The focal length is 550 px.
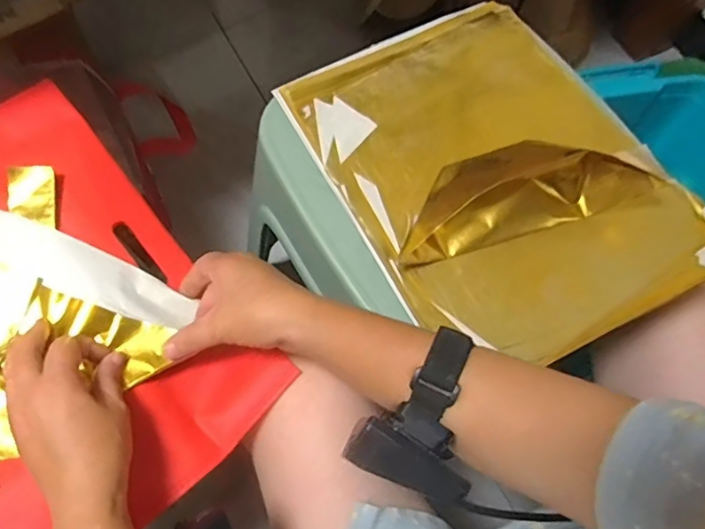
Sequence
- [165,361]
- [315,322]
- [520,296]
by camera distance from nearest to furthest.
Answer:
[315,322] → [165,361] → [520,296]

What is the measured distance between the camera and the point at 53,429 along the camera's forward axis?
0.312 meters

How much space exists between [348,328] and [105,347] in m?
0.185

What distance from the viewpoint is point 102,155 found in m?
0.467

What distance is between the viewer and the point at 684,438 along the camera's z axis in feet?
0.957

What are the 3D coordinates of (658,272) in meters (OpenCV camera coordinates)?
(0.233, 0.008, 0.461)

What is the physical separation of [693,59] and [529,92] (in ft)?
2.875

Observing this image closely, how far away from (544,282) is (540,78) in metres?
0.199

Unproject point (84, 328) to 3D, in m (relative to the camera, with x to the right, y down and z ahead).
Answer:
(-0.199, 0.048, 0.383)

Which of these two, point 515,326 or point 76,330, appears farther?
point 515,326

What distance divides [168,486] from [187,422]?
0.157 ft

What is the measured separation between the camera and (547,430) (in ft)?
1.052

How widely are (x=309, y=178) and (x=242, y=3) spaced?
1.258 metres

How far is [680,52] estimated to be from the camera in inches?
47.58

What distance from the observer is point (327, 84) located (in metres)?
0.508

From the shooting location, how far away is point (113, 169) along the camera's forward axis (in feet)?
1.537

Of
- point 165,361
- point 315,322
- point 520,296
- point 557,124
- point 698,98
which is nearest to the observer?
point 315,322

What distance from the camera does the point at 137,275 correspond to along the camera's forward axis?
0.431 metres

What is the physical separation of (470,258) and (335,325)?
147 mm

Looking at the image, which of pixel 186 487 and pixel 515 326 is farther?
pixel 515 326

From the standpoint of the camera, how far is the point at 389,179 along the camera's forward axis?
47.6 centimetres

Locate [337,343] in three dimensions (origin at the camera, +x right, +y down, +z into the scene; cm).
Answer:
(-1.1, 5.1, 34.7)
